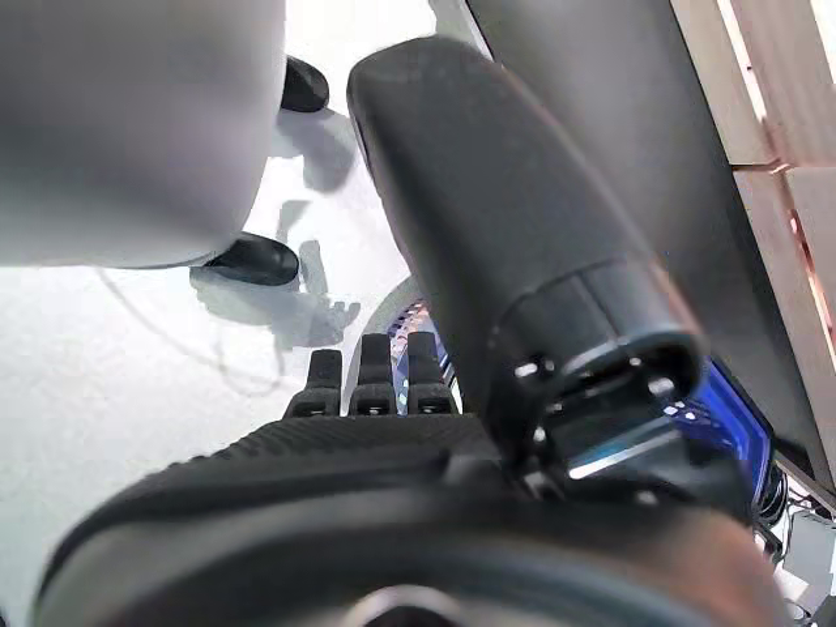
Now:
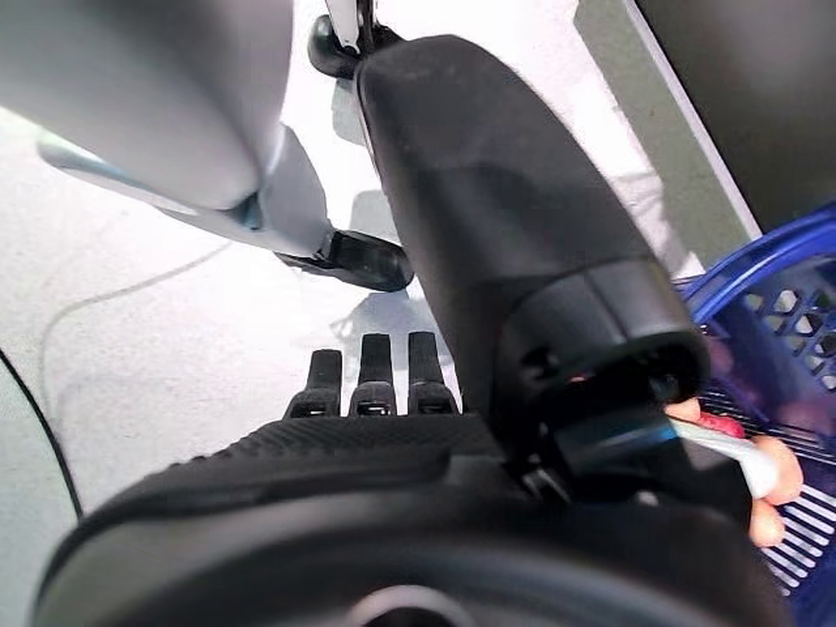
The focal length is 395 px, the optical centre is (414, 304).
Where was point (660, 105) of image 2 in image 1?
hidden
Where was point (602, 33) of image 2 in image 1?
hidden
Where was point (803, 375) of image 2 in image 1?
hidden
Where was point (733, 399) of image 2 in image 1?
hidden
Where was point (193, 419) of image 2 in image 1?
[73, 429]
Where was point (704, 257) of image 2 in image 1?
hidden
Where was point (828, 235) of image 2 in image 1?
hidden
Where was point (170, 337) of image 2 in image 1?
[41, 348]
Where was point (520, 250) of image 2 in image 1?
on the gripper
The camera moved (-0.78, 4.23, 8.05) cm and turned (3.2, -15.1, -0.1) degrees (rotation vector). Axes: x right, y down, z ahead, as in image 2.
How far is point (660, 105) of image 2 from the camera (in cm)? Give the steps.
In image 1: hidden, so can't triangulate
Estimated depth ≈ 54.9 cm
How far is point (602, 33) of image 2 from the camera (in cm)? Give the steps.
In image 1: hidden, so can't triangulate
Estimated depth ≈ 53.6 cm
